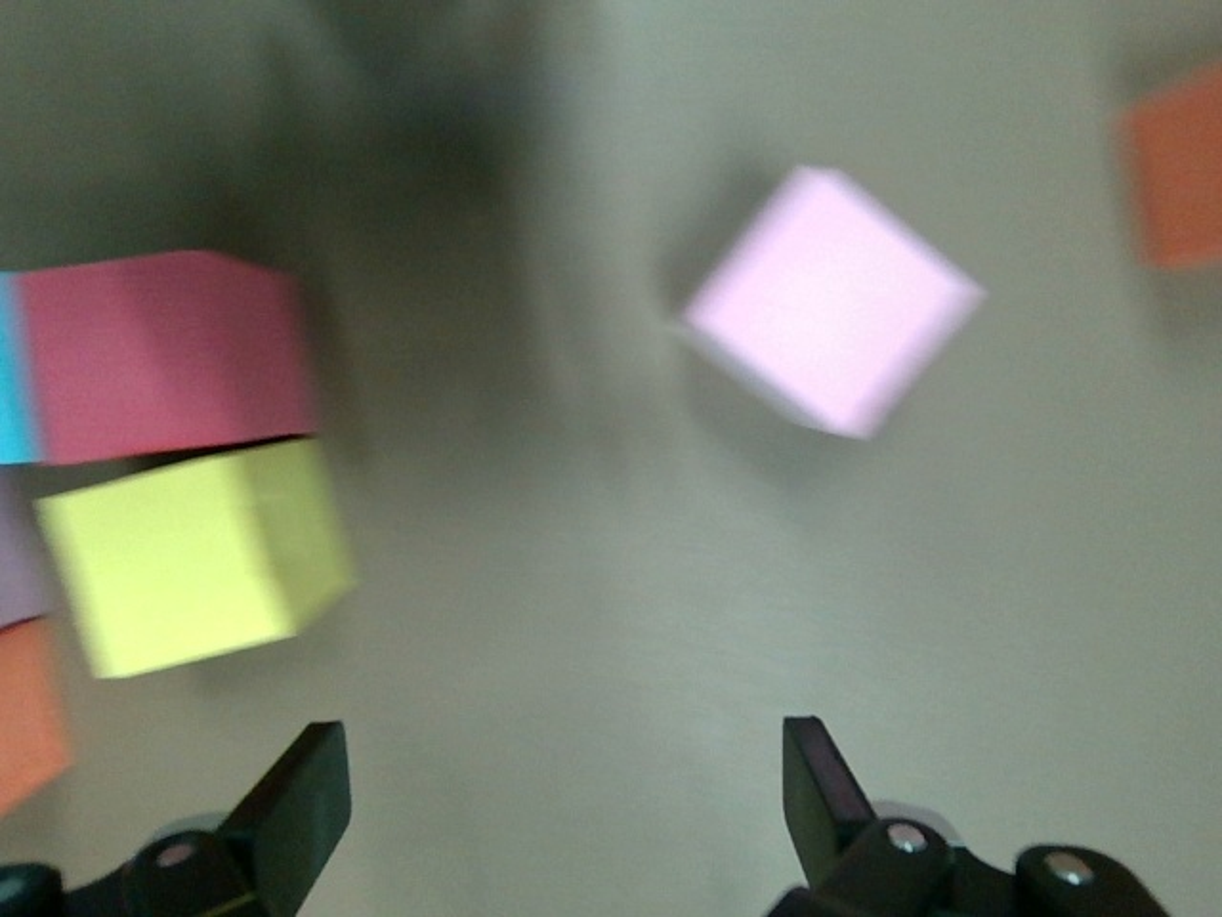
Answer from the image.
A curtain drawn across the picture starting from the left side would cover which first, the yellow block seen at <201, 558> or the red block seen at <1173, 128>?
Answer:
The yellow block.
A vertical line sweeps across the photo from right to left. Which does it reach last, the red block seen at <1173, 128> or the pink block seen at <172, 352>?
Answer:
The pink block.
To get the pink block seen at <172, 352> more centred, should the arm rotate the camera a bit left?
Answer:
Yes.
